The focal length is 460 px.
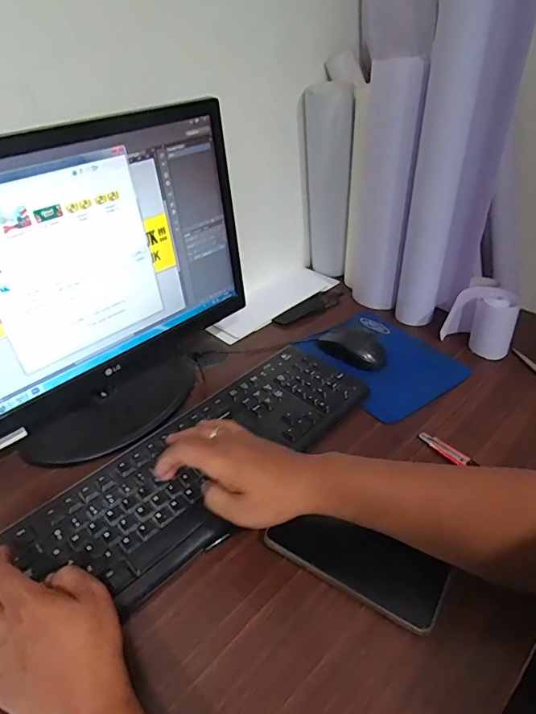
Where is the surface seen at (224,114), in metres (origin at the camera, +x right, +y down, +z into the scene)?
(-0.080, -0.449, 0.852)

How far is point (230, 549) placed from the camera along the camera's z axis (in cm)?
45.0

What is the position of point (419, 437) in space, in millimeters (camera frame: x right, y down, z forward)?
(184, 97, 560)

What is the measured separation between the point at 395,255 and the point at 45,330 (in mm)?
531

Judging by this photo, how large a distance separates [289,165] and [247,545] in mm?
659

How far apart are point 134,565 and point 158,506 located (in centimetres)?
6.2

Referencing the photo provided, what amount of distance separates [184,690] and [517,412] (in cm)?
48.0

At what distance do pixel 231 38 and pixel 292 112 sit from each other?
0.15 meters

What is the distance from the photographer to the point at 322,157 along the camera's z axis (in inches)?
30.86

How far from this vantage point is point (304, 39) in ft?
2.44

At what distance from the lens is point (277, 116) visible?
2.626 feet

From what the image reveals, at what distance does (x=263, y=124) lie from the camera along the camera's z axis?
0.82 meters

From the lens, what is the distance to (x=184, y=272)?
586 mm

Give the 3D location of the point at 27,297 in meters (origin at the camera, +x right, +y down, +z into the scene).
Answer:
(-0.240, -0.060, 0.459)

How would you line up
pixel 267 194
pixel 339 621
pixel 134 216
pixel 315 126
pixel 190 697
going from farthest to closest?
pixel 267 194 → pixel 315 126 → pixel 134 216 → pixel 339 621 → pixel 190 697

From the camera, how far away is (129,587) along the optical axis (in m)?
0.41

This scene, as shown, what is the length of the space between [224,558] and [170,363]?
32.6 centimetres

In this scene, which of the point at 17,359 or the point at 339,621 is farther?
the point at 17,359

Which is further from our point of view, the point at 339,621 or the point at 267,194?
the point at 267,194

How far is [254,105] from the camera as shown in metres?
0.81

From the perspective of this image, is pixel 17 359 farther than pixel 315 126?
No

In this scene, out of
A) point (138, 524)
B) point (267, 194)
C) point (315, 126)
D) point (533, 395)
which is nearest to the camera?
point (138, 524)

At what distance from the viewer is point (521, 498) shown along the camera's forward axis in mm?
373
